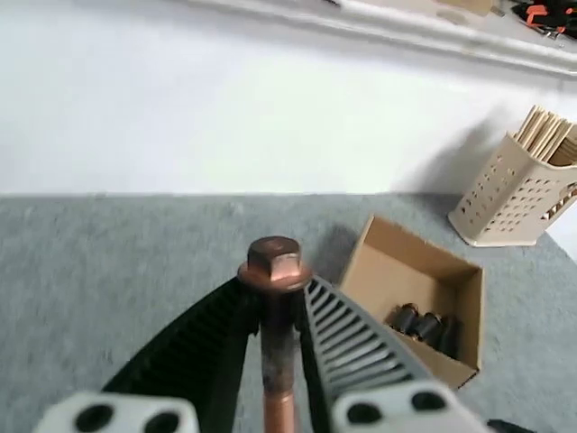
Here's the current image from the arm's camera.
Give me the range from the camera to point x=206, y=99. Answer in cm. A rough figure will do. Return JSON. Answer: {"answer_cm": 44}
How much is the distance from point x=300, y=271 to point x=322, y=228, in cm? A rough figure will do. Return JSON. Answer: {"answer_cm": 43}
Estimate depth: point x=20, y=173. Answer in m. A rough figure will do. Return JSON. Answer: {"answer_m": 0.44}
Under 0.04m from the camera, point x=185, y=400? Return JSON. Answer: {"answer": false}
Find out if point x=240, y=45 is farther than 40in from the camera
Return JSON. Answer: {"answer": false}
